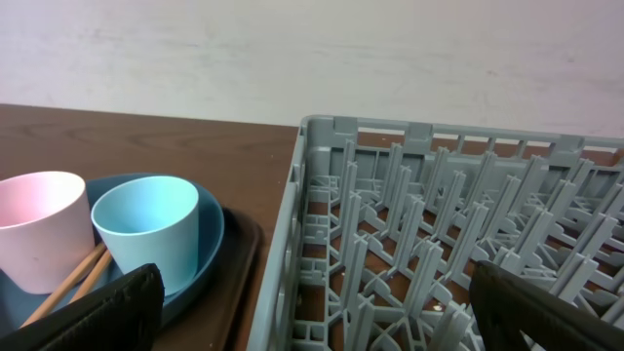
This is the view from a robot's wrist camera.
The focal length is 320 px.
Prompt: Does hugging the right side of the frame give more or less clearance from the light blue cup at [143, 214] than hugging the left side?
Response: more

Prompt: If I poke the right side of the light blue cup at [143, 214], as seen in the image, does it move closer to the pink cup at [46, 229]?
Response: yes

